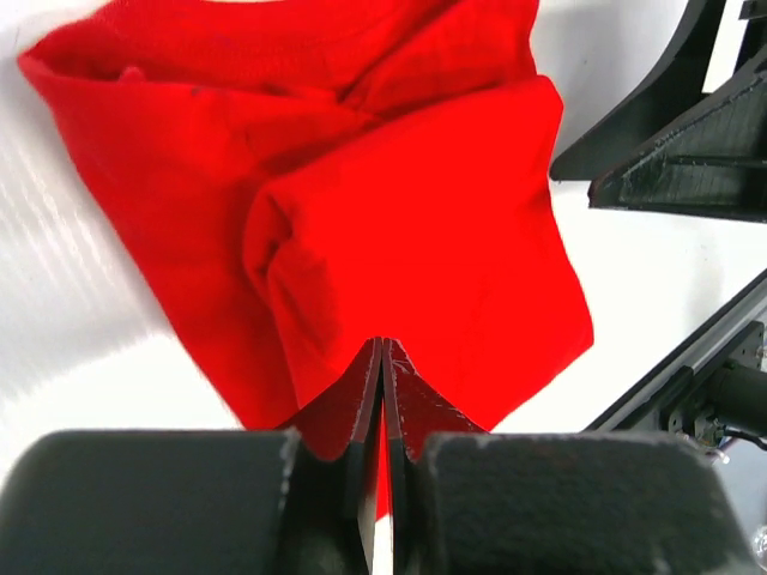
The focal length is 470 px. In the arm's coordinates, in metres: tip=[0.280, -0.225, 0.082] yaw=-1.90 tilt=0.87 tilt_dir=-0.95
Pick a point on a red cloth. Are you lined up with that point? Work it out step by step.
Red cloth: at (315, 173)
Spot straight below the gripper: (330, 324)
Error right in the image ≈ -0.001 m
Error up in the image ≈ 0.056 m
Image right, in the arm's axes = (cos(yaw), sin(yaw)) = (cos(-1.90), sin(-1.90)) = (-0.323, -0.946)
Image up, in the arm's axes = (-sin(yaw), cos(yaw)) = (0.946, -0.323)
Move = error right × image right + error up × image up = -0.001 × (-0.323, -0.946) + 0.056 × (0.946, -0.323) = (0.053, -0.017) m
Target = tip + move = (0.280, -0.225) + (0.053, -0.017) = (0.333, -0.242) m
Distance to move = √(0.053² + (-0.017)²) = 0.056 m
Lined up (within 0.02 m)? 0.056 ≥ 0.02, so no
